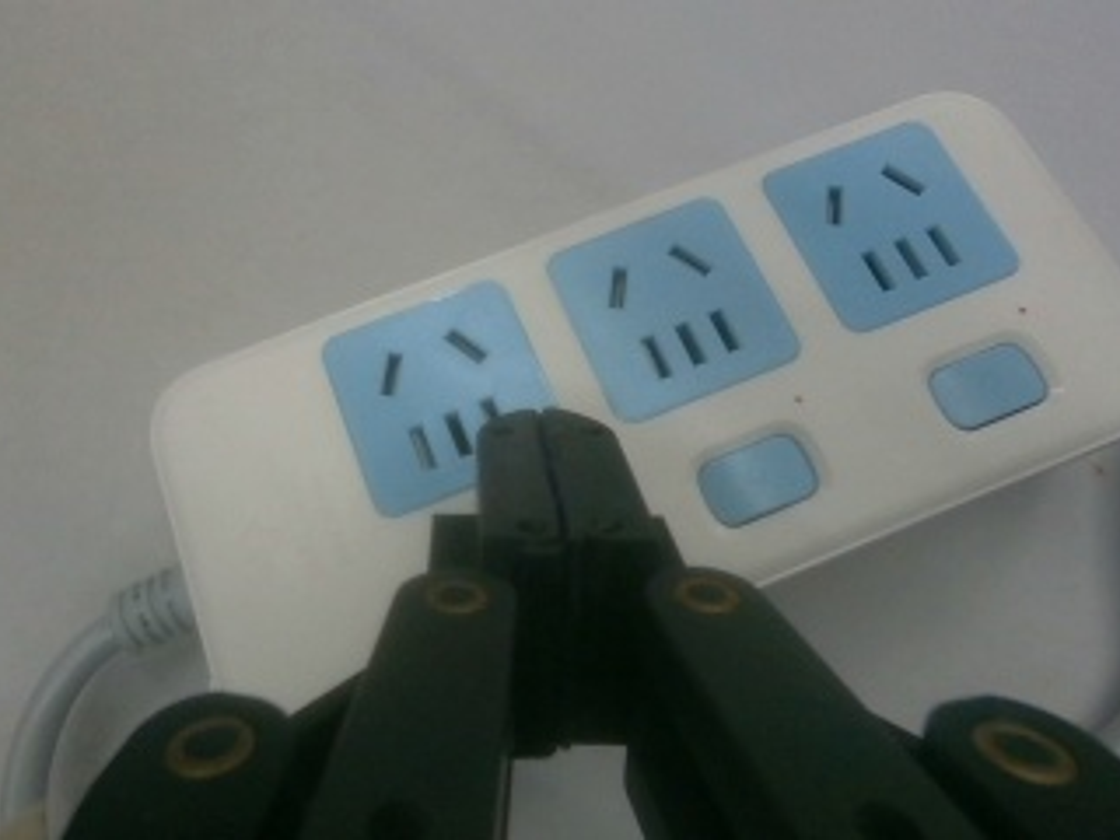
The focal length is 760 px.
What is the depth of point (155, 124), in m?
0.18
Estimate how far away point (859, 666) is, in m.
0.14
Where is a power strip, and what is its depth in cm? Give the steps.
Position in the image: (852, 330)
Edges: (189, 582), (1099, 245)
Apparent size = √((1099 - 189)² + (582 - 245)²) = 970 px
True size ≈ 16.3 cm
Distance from the camera = focal length × true size / apparent size = 760 × 16.3 / 970 = 12.8 cm
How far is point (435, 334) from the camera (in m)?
0.13
